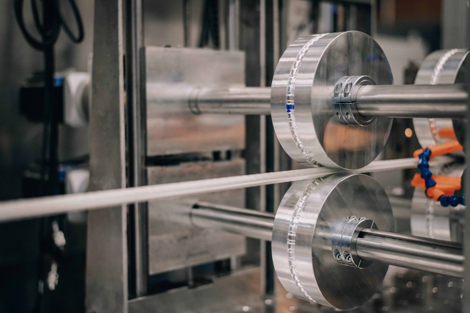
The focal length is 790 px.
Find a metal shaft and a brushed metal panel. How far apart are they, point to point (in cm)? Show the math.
Metal shaft: pixel (365, 101), depth ≈ 105.2 cm
Brushed metal panel: pixel (176, 224), depth ≈ 141.9 cm
Gap across the image ≈ 34.0 cm
Depth gap = 141.9 - 105.2 = 36.7 cm
Straight-line distance = √(gap across the image² + depth gap²) = √(34.0² + 36.7²) = 50.0 cm
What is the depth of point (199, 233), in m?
1.468
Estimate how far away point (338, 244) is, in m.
1.057
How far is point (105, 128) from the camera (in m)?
1.279
